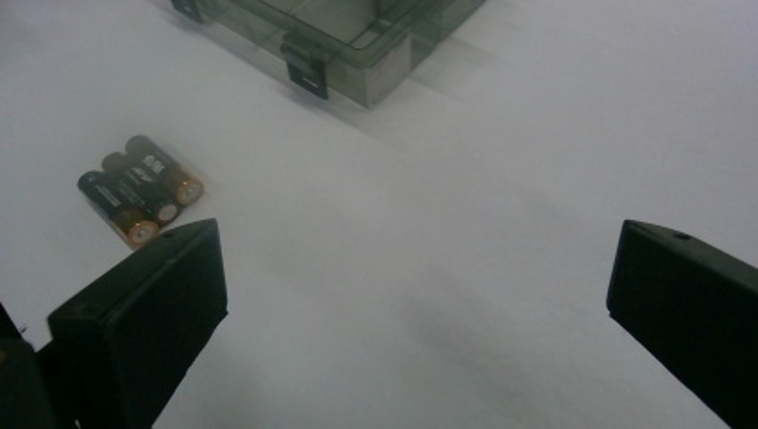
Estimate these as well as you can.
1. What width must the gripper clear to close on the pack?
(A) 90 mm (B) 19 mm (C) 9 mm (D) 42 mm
(D) 42 mm
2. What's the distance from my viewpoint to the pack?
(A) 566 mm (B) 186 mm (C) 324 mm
(B) 186 mm
